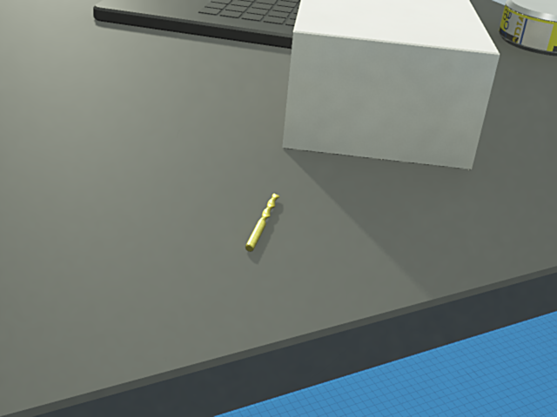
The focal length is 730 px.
Query: Depth-wise, which is further back, the box at x=390, y=80 or pixel x=494, y=129?
Result: Pixel x=494, y=129.
Query: Depth check: which is nearer the camera, pixel x=48, y=222 or pixel x=269, y=184?
Result: Pixel x=48, y=222.
Query: Which is farther out, pixel x=157, y=16 or pixel x=407, y=81?
Result: Pixel x=157, y=16.
Query: For this image, determine the depth of pixel x=401, y=23. (Unit: cm)
Result: 42.3 centimetres.
Query: Tell me the distance between the camera and pixel x=419, y=46. (Unit: cm)
Result: 39.1 centimetres.
Query: distance from the box at x=390, y=80 to pixel x=494, y=129? (Unit: cm)
Result: 11.5 centimetres.
Query: Measure how far pixel x=407, y=81 and pixel x=269, y=184 are from each other. (Unit: cm)
Result: 9.6 centimetres.
